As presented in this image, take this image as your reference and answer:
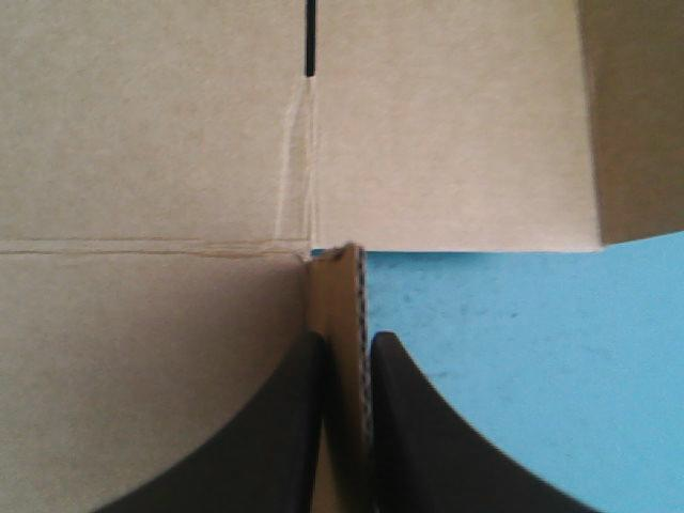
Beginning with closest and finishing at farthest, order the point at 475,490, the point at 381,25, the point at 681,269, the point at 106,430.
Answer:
the point at 475,490
the point at 106,430
the point at 381,25
the point at 681,269

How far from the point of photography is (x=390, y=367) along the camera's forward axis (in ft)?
0.329

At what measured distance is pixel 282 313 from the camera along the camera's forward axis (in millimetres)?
198

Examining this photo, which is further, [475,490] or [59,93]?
[59,93]

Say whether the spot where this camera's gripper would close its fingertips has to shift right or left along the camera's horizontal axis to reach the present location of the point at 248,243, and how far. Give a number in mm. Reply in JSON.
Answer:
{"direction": "left", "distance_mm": 36}

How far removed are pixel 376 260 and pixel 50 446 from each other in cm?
13.1

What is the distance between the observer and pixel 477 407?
22.3cm

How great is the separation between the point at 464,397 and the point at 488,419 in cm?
1.5

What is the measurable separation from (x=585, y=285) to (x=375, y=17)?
5.83 inches

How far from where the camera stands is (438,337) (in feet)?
0.718

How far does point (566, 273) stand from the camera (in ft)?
0.771

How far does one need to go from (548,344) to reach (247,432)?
0.186 metres

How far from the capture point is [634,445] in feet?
0.782

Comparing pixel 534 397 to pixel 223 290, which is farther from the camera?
pixel 534 397

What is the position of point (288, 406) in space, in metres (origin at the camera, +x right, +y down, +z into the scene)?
(-0.009, 0.029, 0.086)

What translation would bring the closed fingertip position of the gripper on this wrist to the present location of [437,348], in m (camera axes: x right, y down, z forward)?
(0.039, 0.016, 0.096)

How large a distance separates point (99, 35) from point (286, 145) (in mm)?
77

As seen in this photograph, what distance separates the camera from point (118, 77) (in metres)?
0.193

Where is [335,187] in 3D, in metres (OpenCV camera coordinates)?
(-0.002, -0.018, 0.210)

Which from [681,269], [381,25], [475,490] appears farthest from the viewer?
[681,269]

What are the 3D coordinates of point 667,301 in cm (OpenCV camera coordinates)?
(15.3, 3.3, 24.9)

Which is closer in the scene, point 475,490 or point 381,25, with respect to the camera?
point 475,490

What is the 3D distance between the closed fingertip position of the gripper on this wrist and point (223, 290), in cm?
8.6

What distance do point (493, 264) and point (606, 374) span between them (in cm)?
7.4

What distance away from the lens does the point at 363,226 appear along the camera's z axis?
211 millimetres

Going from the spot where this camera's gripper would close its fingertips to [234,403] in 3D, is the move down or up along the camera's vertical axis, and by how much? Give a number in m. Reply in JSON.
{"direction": "down", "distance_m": 0.029}

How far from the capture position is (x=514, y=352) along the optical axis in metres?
0.228
